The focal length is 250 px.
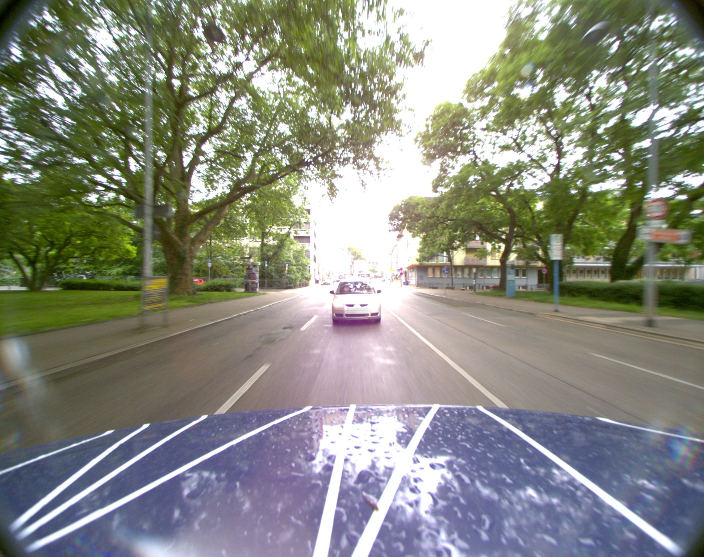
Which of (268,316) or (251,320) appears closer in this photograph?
(251,320)

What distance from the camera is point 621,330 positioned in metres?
7.55

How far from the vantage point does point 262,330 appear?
8.34 meters

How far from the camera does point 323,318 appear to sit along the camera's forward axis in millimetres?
10289

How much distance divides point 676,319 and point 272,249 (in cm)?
3439

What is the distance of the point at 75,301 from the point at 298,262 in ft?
89.6

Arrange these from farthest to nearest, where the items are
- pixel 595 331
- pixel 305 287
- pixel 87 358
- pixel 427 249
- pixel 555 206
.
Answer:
pixel 305 287 > pixel 427 249 > pixel 555 206 > pixel 595 331 > pixel 87 358

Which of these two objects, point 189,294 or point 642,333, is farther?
point 189,294

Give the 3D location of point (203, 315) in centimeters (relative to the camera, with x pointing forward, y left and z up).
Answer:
(1048, 638, -145)

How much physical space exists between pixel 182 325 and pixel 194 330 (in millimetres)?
919

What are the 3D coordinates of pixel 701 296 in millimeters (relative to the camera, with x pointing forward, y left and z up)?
(10302, -14524, -642)

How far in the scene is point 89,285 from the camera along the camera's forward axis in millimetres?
22922

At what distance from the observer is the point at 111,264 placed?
120 feet

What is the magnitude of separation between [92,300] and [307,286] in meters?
27.1

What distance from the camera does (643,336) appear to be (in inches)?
273

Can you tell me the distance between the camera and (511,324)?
8974 millimetres

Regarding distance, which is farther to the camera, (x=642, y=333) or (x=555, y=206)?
(x=555, y=206)

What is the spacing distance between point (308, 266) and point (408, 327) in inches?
1648

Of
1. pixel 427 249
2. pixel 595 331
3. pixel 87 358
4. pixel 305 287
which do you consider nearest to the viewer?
pixel 87 358

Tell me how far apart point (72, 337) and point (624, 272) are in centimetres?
2910

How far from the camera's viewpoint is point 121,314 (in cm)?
933

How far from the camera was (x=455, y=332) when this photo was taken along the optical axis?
24.5 feet

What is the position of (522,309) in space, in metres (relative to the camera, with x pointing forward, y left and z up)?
(13.09, -8.94, -1.46)
